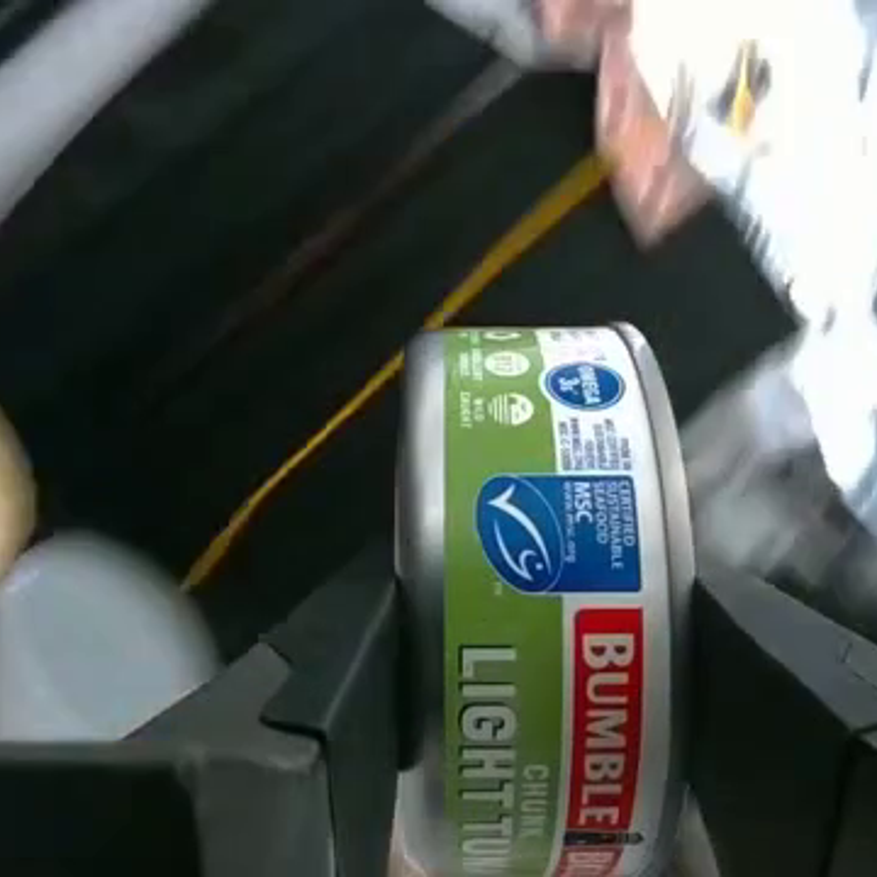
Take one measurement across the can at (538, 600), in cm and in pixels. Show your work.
Real span ≈ 3.1 cm
Edges: (405, 600), (688, 600)
Span in the image = 688 - 405 = 283 px
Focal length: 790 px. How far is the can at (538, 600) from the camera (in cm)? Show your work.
Depth = focal length · real span / span in the image = 790 · 3.1 / 283 = 8.7 cm
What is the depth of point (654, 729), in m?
0.085
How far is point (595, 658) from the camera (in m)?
0.083
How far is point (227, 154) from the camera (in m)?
1.129
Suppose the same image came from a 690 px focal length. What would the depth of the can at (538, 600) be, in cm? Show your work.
Depth = focal length · real span / span in the image = 690 · 3.1 / 283 = 7.6 cm
